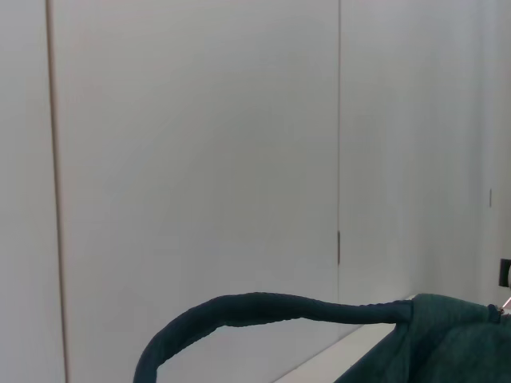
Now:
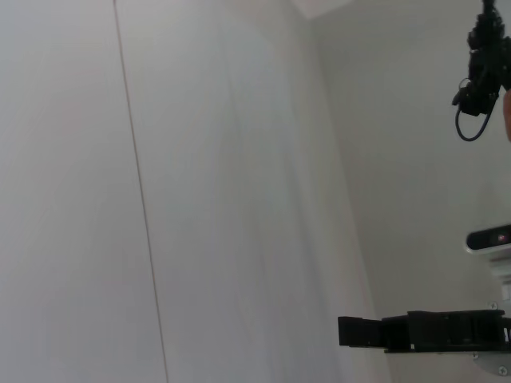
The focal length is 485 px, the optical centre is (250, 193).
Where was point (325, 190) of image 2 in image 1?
[508, 37]
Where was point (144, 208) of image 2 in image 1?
[339, 29]
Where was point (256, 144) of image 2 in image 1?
out of view
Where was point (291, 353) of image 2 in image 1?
[443, 218]
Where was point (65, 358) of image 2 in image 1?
[254, 190]
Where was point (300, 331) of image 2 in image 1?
[454, 196]
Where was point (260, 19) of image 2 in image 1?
out of view
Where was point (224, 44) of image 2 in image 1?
out of view
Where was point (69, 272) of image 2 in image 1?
[265, 95]
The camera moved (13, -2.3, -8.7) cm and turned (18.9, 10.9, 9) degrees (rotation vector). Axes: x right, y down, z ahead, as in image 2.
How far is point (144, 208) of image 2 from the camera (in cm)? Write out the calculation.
Match in image 1: (339, 29)
Lens distortion: small
With the camera's turn undone = (339, 29) rotated by (-18.9, -10.9, -9) degrees = (230, 192)
Shift in x = 230 − 144 = 86 px
Pixels from centre = 230 − 250 = -20 px
Depth = (focal length × move right − pixels from centre × move ahead) / shift = (485 × 13 − (-20) × (-8.7)) / 86 = (6305 − 174) / 86 = 6131 / 86 = 71.3 cm
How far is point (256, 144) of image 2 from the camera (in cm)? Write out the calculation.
Match in image 1: out of view, so can't triangulate
Depth by eye ≈ 111.8 cm
